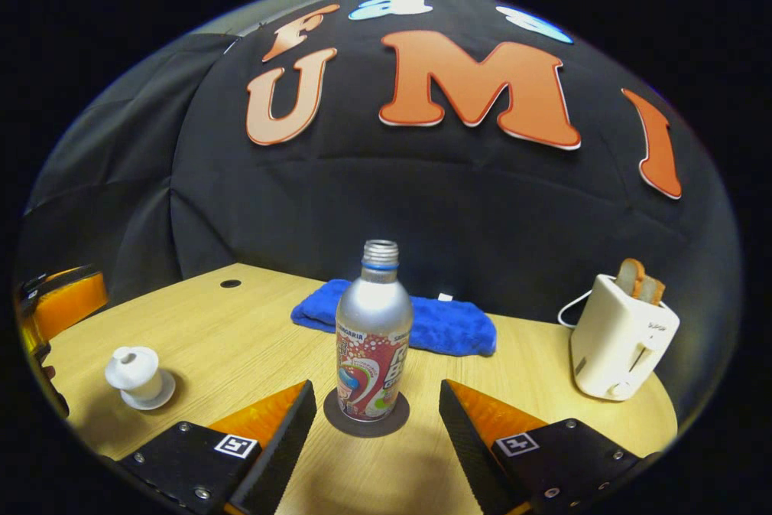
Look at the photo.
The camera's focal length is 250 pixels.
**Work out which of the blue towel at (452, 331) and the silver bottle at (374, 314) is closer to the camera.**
the silver bottle

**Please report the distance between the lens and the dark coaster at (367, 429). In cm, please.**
19.6 centimetres

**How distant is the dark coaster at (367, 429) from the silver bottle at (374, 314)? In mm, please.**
145 millimetres

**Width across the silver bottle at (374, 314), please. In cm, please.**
5.0 centimetres

